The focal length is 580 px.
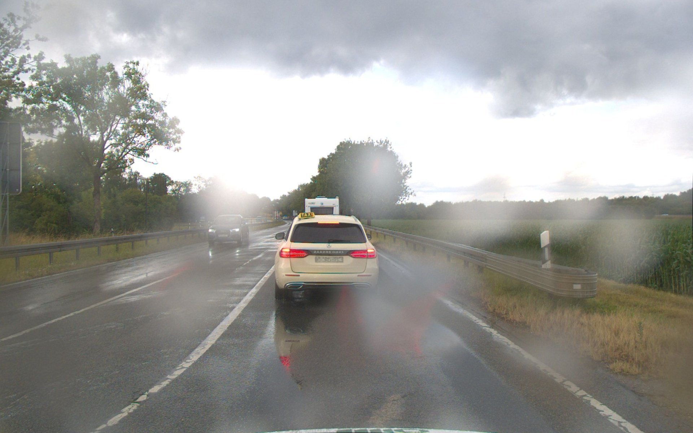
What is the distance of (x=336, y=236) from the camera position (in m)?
9.55

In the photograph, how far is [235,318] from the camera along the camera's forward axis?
28.1 feet

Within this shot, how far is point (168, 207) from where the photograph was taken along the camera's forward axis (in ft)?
243

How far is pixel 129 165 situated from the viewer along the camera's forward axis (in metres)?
38.2

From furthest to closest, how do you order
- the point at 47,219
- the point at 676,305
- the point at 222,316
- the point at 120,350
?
the point at 47,219 > the point at 676,305 > the point at 222,316 > the point at 120,350

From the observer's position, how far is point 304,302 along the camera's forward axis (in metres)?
9.33

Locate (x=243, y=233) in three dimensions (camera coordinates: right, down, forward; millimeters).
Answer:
(-6090, 1070, 32542)

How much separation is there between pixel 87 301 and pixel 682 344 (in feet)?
30.8

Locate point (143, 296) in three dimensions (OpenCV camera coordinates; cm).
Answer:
(-401, 152, 1118)

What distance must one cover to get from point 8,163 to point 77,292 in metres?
14.2

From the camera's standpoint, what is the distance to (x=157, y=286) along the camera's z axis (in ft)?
41.9

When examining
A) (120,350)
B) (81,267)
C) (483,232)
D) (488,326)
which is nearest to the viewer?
(120,350)

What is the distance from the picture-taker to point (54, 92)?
1252 inches

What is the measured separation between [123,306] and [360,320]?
13.2ft

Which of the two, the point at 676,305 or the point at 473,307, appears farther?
the point at 676,305

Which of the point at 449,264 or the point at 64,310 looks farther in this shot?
the point at 449,264

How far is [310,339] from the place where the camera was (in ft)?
30.5

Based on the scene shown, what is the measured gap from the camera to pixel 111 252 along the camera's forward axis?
25066 millimetres

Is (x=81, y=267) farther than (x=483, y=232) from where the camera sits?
No

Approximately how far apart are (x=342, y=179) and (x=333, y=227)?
64944 millimetres

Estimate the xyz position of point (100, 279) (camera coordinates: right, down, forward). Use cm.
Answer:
(-620, 155, 1435)

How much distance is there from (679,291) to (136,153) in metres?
28.8

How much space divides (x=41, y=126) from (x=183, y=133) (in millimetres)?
8596
